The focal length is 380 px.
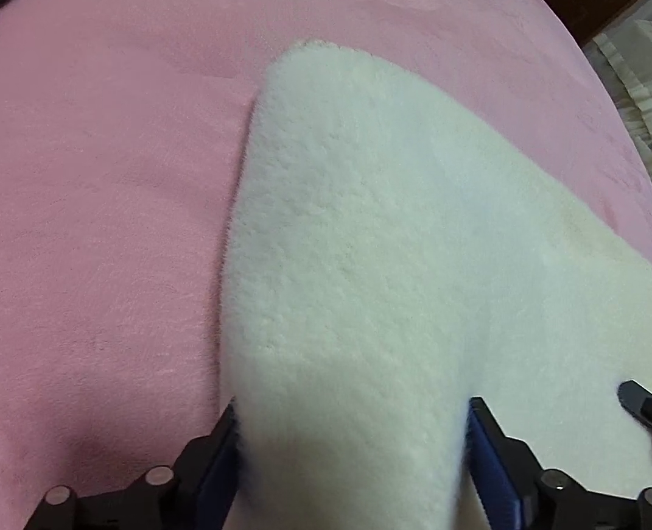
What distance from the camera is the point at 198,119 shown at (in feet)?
0.58

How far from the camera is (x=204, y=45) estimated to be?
0.21m

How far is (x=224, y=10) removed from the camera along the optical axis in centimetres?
23.8

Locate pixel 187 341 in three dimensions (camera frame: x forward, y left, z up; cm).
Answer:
(13.3, 5.3, -2.8)

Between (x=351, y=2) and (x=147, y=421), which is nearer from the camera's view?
(x=147, y=421)

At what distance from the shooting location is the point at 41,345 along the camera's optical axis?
0.11 m

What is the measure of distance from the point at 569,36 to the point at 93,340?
109.1cm

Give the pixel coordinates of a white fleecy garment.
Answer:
(385, 236)

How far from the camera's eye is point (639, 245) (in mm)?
332

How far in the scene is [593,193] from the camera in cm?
31.9

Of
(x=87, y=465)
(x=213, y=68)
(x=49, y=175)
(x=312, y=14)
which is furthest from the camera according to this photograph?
(x=312, y=14)

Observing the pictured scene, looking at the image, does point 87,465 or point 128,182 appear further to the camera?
point 128,182

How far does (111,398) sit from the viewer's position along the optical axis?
0.12 meters

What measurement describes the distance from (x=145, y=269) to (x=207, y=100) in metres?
0.10

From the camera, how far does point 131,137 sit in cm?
15.9

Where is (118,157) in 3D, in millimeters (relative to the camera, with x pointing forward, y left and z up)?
(152, 98, 53)

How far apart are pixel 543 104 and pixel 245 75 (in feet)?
1.15

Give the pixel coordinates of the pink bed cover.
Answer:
[50,199]

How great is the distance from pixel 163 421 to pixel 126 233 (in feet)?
0.25
